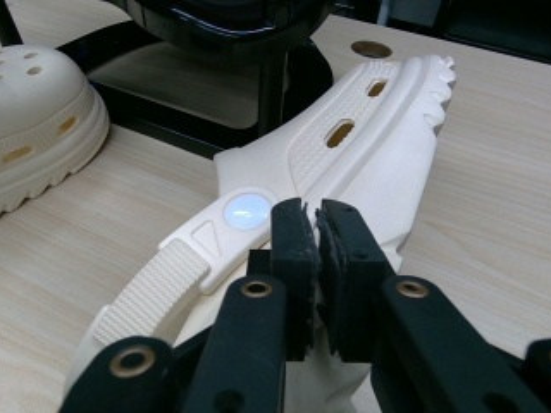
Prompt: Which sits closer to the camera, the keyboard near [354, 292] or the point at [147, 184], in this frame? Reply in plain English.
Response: I don't see any keyboard in this image.

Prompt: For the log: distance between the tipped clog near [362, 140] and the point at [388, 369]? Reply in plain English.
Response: They're about 3.8 inches apart.

